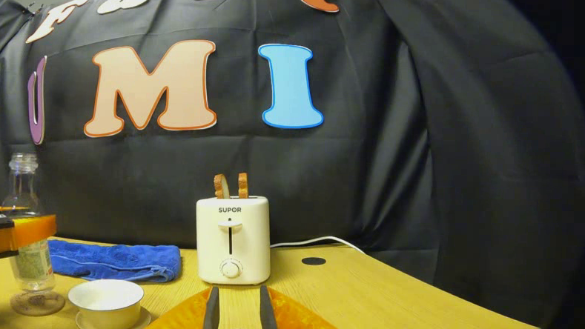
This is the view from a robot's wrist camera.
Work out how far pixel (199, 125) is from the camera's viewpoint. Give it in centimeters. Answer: 58.4cm
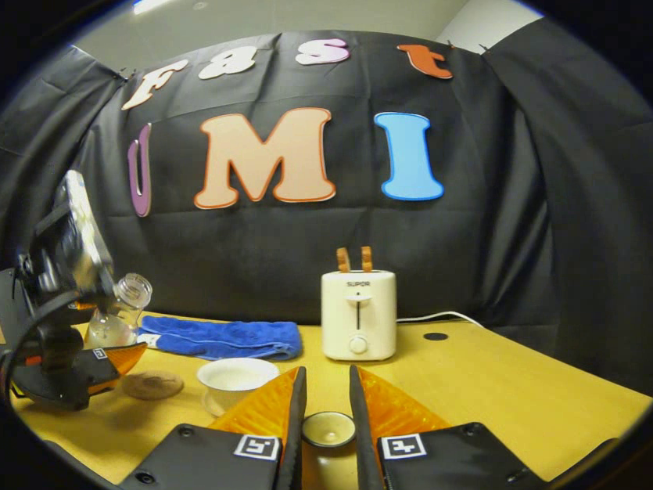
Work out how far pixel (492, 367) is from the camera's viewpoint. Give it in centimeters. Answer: 29.3cm
